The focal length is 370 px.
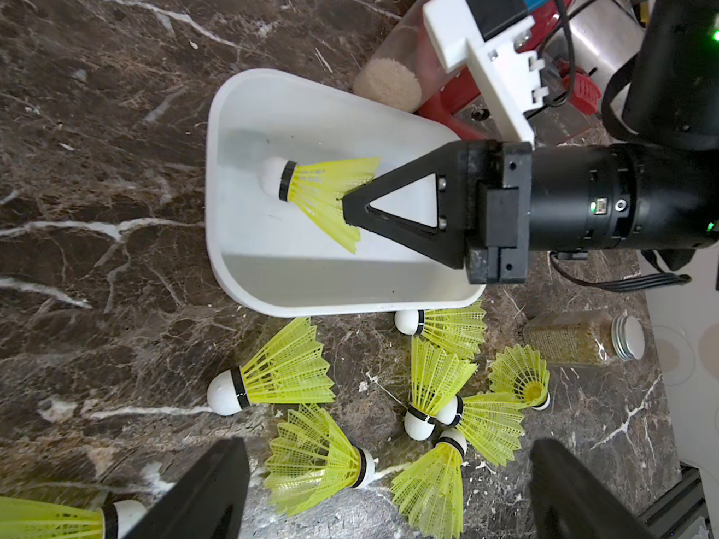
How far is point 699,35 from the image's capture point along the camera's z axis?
12.8 cm

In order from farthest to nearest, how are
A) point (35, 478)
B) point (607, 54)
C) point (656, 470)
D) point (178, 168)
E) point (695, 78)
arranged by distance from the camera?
point (656, 470)
point (607, 54)
point (178, 168)
point (35, 478)
point (695, 78)

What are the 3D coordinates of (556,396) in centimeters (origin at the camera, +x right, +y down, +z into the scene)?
(25.5, 15.2, 46.3)

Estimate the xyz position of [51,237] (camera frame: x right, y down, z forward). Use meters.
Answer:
(-0.186, -0.019, 0.238)

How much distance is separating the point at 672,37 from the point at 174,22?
1.088 ft

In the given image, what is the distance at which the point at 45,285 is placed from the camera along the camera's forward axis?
23.3cm

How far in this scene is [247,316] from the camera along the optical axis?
0.288m

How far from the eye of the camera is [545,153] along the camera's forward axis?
19.3cm

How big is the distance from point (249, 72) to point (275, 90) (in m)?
0.024

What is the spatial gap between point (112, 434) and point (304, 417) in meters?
0.118

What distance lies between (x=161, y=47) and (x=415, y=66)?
0.681ft

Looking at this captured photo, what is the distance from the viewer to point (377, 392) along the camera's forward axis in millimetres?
335

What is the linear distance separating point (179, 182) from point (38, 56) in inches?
4.24

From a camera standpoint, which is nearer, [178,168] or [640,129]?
[640,129]

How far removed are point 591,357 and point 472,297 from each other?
0.175m

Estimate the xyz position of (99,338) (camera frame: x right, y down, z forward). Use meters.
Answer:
(-0.159, 0.039, 0.242)

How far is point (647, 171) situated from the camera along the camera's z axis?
0.561 feet

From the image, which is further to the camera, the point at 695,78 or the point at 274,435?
the point at 274,435

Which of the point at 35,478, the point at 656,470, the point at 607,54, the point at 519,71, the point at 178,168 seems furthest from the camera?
the point at 656,470

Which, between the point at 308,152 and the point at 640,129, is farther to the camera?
the point at 308,152

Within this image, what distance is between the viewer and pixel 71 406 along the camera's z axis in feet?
0.758

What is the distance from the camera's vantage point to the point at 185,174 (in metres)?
0.281

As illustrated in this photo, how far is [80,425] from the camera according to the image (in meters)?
0.232
